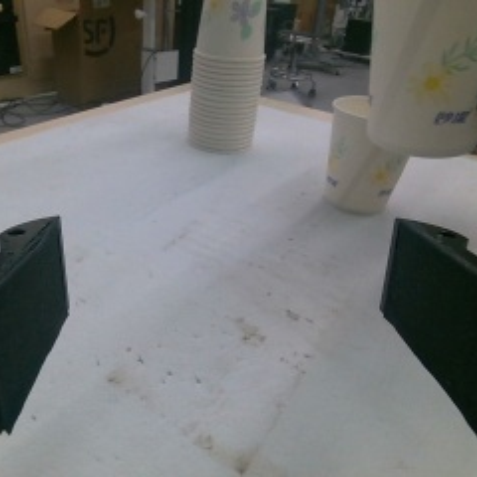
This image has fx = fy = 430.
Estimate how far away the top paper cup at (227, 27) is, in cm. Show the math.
Real span ≈ 5.9 cm
Edge pixels: (200, 25), (263, 30)
Apparent span = √((263 - 200)² + (30 - 25)²) = 63 px
Distance from the camera = focal length × real span / apparent span = 430 × 5.9 / 63 = 40.3 cm
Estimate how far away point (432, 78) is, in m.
0.189
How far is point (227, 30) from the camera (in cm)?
39.3
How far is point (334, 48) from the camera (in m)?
3.876
